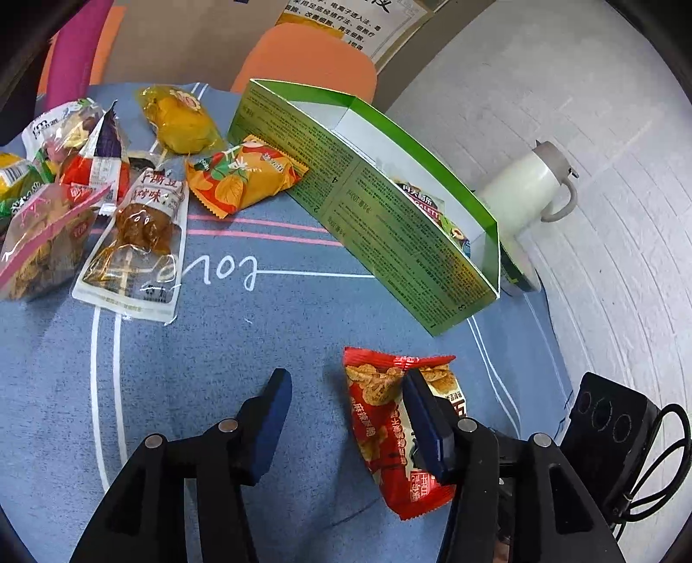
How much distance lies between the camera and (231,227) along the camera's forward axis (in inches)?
6.18

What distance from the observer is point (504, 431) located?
20.5 centimetres

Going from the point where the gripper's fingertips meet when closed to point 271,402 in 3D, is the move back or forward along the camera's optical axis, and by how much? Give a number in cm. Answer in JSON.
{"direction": "back", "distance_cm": 4.4}

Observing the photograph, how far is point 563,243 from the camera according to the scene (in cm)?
43.1

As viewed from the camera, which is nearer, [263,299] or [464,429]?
[464,429]

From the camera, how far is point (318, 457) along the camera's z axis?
0.12 metres

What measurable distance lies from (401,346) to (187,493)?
0.528 ft

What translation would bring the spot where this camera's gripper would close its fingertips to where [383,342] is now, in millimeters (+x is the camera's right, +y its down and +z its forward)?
(25, -9, 48)

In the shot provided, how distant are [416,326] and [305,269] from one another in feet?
0.32

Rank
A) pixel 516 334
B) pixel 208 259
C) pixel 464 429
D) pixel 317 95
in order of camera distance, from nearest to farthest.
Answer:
pixel 464 429
pixel 208 259
pixel 317 95
pixel 516 334

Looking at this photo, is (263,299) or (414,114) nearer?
(263,299)

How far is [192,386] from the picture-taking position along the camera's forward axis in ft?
0.33

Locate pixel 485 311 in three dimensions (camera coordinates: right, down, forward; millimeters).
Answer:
(169, 7, 293)

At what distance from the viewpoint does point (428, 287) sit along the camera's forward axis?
0.18 metres

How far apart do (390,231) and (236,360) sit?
12.7 centimetres

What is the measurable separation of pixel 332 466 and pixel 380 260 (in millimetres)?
142

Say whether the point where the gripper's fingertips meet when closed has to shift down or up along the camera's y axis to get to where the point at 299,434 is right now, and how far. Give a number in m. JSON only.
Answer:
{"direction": "down", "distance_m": 0.028}

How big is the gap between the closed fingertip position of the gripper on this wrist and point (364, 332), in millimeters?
49

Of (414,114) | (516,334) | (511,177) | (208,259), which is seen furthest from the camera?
(414,114)

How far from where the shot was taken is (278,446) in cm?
10.9

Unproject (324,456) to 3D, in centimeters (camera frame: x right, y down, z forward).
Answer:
(-1.1, 7.6, 11.8)

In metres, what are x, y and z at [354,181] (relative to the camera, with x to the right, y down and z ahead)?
(0.006, -0.085, 0.169)

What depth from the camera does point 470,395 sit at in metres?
0.20

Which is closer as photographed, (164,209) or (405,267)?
(164,209)

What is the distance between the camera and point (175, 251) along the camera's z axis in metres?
0.12

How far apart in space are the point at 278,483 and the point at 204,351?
0.07m

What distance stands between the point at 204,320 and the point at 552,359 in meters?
0.54
